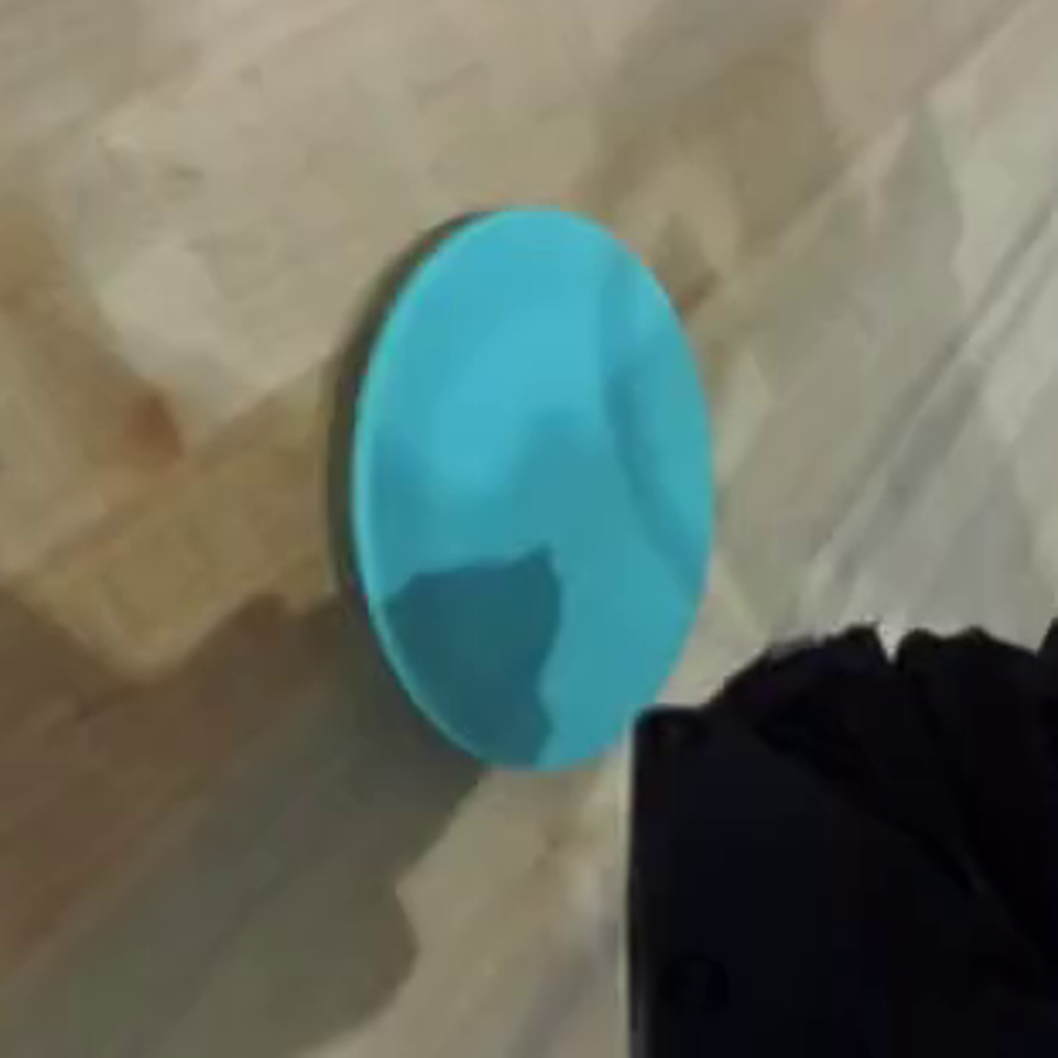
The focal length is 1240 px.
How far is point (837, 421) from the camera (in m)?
0.376
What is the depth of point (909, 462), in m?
0.419
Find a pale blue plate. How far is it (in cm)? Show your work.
Location: (534, 438)
Endpoints: (530, 209), (530, 766)
Size in the image = 766 - 209 = 557 px
Physical size ≈ 11.2 cm
Depth = focal length * physical size / size in the image = 1240 * 11.2 / 557 = 24.9 cm
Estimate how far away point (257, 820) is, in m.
0.208
